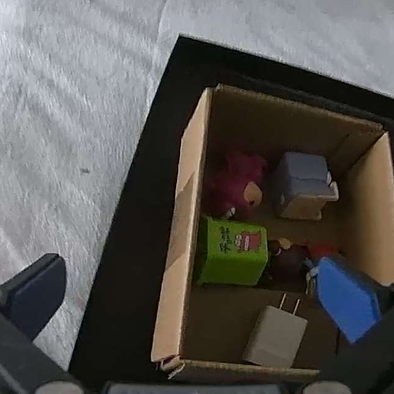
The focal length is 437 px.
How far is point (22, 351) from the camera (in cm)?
6.7
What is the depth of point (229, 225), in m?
0.305
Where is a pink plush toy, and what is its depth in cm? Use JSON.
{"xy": [234, 180], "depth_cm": 34.6}
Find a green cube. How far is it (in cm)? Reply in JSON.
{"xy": [231, 253], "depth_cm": 29.1}
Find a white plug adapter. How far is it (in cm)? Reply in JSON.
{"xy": [274, 335], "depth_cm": 28.0}
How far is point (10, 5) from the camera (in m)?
0.424
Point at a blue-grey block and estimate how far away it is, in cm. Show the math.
Pixel: (301, 185)
Endpoints: (302, 152), (302, 220)
Size in the image = 220 - 152 = 68 px
Physical size ≈ 5.4 cm
Depth = focal length × physical size / size in the image = 437 × 5.4 / 68 = 34.7 cm
